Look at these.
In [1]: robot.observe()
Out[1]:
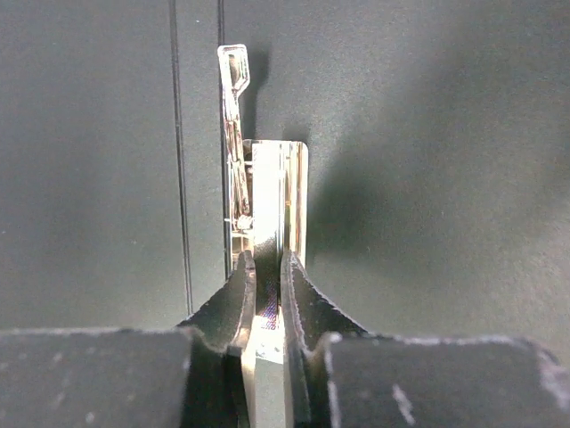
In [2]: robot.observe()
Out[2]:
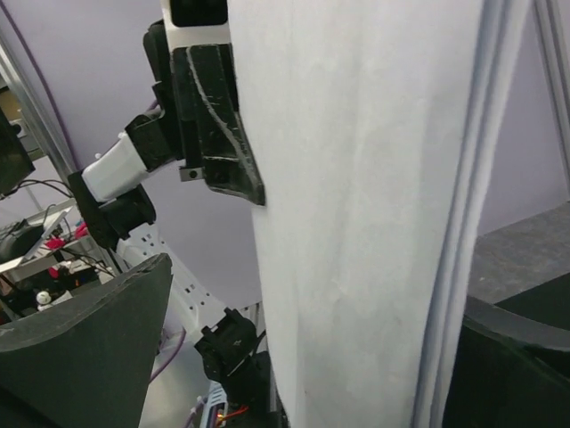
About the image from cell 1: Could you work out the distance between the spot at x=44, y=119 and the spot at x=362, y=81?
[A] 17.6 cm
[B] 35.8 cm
A

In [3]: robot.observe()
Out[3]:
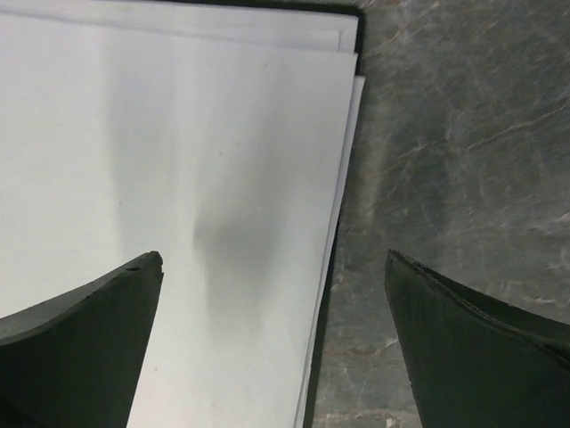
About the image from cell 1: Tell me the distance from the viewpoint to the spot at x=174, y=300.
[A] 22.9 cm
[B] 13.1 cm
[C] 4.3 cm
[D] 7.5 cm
A

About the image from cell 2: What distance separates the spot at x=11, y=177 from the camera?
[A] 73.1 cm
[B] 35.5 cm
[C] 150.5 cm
A

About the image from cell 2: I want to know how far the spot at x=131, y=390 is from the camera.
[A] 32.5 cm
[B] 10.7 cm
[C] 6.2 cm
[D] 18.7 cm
B

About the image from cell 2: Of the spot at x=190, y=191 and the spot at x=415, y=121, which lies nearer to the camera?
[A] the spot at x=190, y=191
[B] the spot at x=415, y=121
B

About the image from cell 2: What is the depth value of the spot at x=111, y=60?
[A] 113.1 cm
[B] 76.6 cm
B

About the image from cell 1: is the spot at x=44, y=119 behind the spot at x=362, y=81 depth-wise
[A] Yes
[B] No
A

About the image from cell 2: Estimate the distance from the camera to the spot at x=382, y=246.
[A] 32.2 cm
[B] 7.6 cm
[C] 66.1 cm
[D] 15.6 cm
B

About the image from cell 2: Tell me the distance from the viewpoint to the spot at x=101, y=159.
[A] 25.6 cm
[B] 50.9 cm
B

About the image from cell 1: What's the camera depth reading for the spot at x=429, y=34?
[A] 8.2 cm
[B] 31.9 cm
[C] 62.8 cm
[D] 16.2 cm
D

